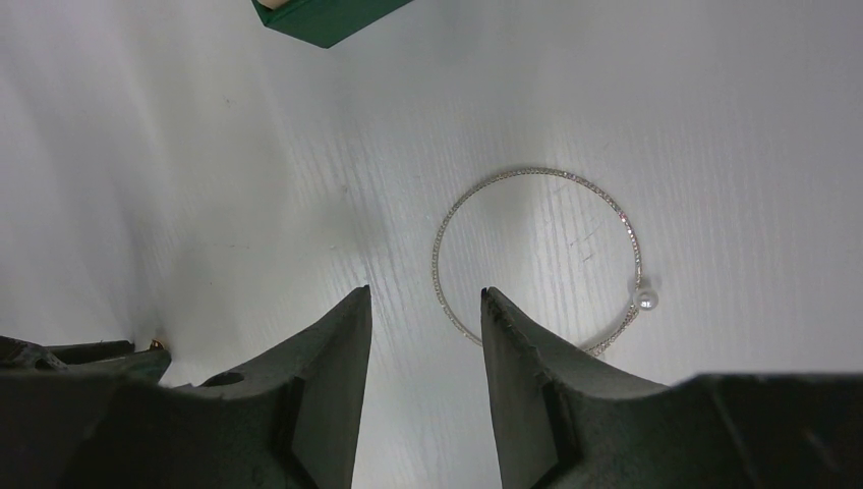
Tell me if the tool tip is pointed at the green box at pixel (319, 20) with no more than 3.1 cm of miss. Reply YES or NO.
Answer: NO
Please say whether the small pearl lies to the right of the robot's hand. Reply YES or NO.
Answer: YES
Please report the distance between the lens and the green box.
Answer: Maybe 17.2 cm.
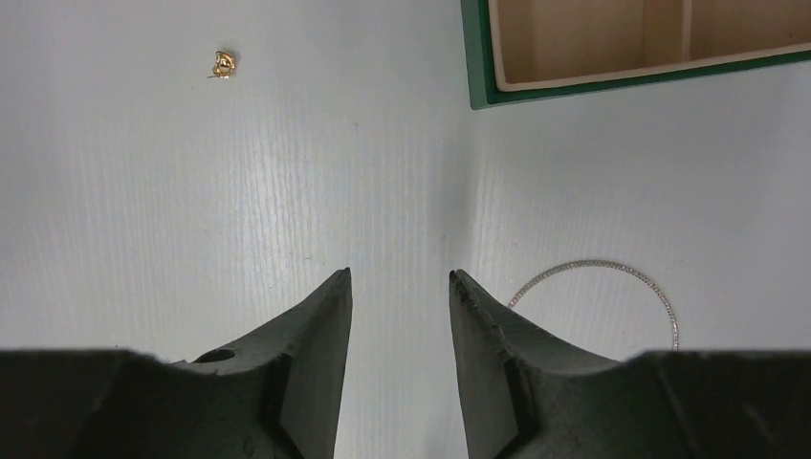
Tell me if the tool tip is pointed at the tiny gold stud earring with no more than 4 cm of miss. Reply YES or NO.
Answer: NO
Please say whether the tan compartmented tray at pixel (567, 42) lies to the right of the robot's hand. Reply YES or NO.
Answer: YES
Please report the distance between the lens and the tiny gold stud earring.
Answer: Maybe 20.8 cm.
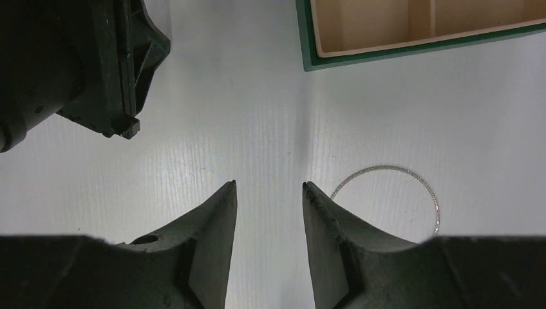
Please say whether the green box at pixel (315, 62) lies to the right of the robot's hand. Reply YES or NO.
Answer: YES
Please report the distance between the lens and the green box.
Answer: Maybe 16.8 cm.
